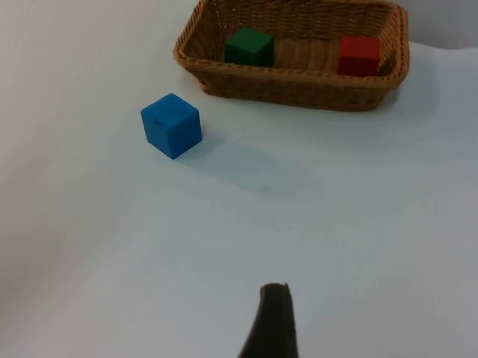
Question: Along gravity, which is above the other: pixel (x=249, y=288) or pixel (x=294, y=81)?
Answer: pixel (x=294, y=81)

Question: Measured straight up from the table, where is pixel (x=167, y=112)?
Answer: 4.9 cm

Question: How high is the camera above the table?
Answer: 38.9 cm

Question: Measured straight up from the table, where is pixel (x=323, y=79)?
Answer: 6.4 cm

